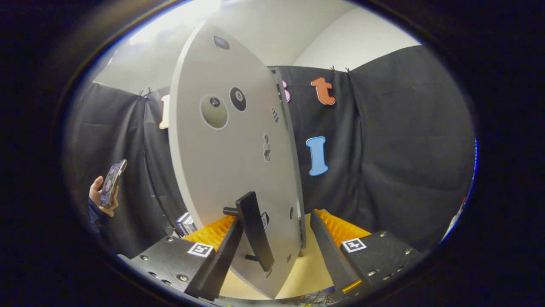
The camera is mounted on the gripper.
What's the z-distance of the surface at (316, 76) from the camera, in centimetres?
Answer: 92.8 centimetres
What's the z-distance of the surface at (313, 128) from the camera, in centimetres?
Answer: 99.3 centimetres
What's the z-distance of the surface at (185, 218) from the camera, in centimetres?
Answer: 57.3 centimetres
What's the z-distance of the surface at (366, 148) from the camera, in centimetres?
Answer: 99.6 centimetres
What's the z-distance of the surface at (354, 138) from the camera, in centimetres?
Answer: 103.9 centimetres
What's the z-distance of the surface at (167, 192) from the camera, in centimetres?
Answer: 68.9 centimetres
